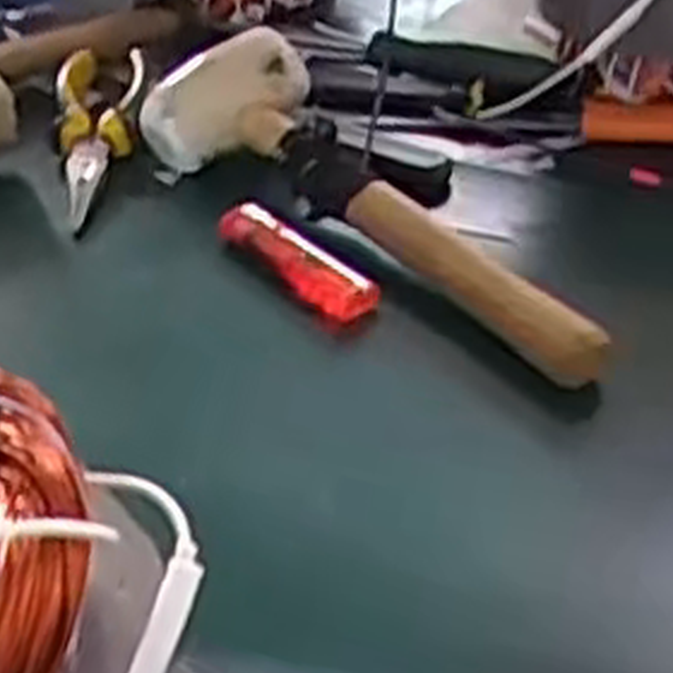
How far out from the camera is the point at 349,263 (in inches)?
23.16

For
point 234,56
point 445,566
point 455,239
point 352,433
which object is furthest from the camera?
point 234,56

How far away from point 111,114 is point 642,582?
14.65 inches

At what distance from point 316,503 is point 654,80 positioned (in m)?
0.340

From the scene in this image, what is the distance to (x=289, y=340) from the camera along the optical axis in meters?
0.554

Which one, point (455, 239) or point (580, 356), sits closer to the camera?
point (580, 356)

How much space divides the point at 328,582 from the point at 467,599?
0.149 feet

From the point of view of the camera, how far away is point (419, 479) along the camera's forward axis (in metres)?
0.476

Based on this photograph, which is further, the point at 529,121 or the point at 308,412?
the point at 529,121

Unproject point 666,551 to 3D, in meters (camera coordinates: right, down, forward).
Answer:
(0.104, 0.068, 0.452)

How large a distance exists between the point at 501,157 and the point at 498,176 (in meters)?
0.021

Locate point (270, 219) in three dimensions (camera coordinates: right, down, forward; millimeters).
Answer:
(-29, -50, 606)

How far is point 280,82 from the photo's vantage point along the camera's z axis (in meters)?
0.665

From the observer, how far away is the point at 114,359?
1.744ft

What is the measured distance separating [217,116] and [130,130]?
0.057m

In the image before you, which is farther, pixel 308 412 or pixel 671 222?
pixel 671 222

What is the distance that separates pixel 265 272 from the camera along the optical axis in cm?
59.0

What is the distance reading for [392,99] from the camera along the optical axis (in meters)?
0.725

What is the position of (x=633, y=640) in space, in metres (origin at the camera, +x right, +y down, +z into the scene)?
(0.088, 0.091, 0.424)

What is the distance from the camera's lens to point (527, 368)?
0.535m

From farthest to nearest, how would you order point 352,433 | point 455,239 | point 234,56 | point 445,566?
point 234,56
point 455,239
point 352,433
point 445,566

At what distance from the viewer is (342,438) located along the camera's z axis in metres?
0.494

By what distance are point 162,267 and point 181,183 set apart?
8.6 cm
